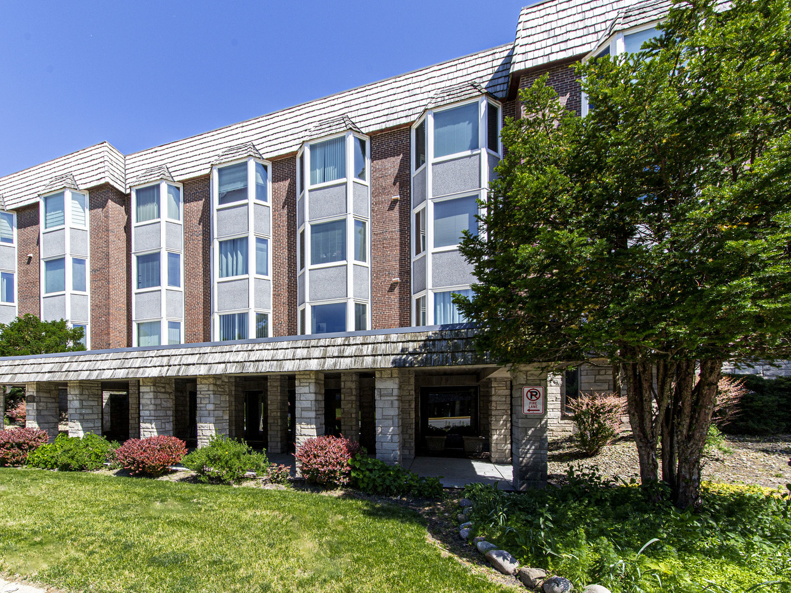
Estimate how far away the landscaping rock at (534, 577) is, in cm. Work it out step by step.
Endpoints: (517, 571), (546, 571)
Actual size ≈ 32.8 cm
Apparent size = 546 - 517 = 29 px
Focal length ≈ 480 px
Distance from the camera = focal length × actual size / apparent size = 480 × 32.8 / 29 = 542.9 cm
